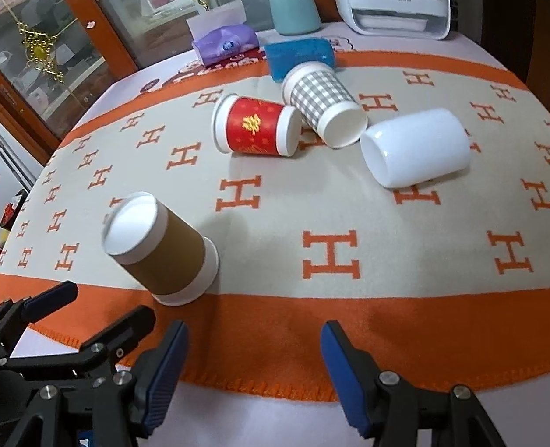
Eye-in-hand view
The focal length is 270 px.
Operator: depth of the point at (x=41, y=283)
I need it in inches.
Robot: 11.0
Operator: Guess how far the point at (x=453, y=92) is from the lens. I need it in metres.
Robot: 0.302
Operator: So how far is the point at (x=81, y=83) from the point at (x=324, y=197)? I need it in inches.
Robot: 73.6
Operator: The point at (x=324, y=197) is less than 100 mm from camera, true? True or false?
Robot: false
